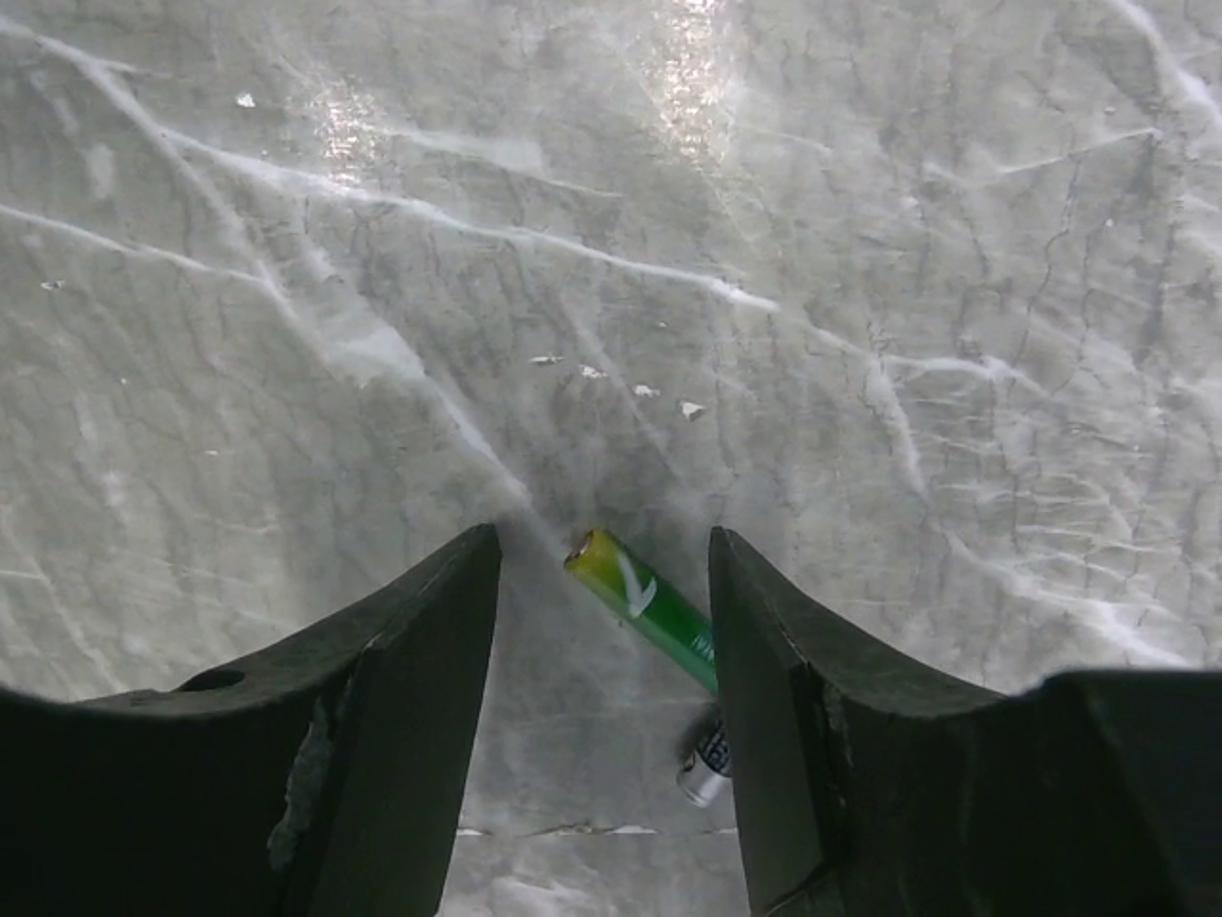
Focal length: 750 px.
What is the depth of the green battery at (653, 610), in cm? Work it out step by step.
Actual size ≈ 1.1 cm
Endpoints: (638, 629), (673, 587)
Size in the image = √((673 − 638)² + (629 − 587)²) = 55 px
Depth = focal length × actual size ÷ size in the image = 750 × 1.1 ÷ 55 = 15.0 cm
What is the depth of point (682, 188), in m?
0.13
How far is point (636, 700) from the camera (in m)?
0.16
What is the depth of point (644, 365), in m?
0.14
